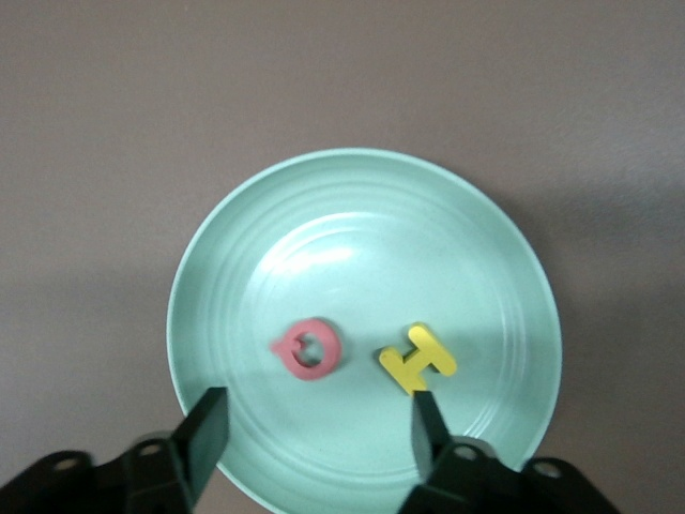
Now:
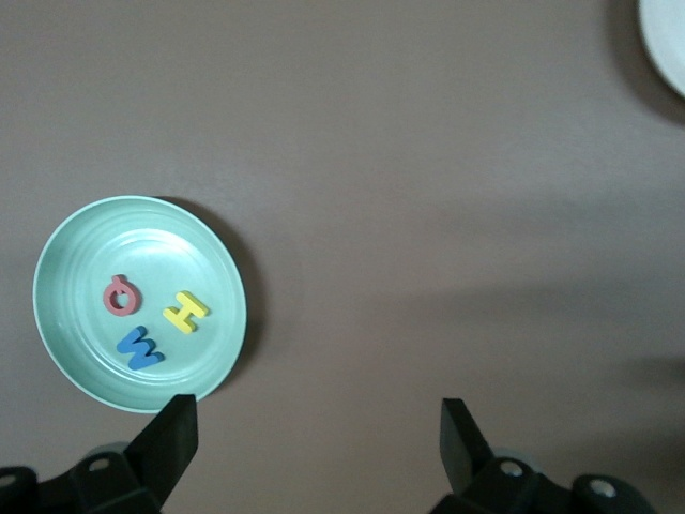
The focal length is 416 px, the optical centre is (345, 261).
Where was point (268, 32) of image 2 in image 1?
out of view
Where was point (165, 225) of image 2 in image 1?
[381, 204]
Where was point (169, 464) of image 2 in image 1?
on the gripper
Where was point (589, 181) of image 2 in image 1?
out of view
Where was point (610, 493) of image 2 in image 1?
on the gripper
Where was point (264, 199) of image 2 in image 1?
[560, 146]
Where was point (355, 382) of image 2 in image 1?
out of view
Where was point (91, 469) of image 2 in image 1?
on the gripper
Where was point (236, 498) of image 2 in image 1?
out of view
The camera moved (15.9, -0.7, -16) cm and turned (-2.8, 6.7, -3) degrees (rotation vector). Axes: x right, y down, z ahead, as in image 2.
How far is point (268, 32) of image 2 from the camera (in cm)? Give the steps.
In image 1: out of view, so can't triangulate
Depth by eye ≈ 35.6 cm
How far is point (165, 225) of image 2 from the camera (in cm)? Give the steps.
In image 1: (381, 204)
Lens distortion: small
Without the rotation = (381, 204) rotated by (2.8, -6.7, 3) degrees = (336, 184)
Parallax in x = 336 − 165 = 171 px
Pixels from centre = 336 − 345 = -9 px
Depth = (focal length × move right − pixels from centre × move ahead) / parallax = (416 × 15.9 − (-9) × (-16)) / 171 = (6614.4 − 144) / 171 = 6470.4 / 171 = 37.8 cm
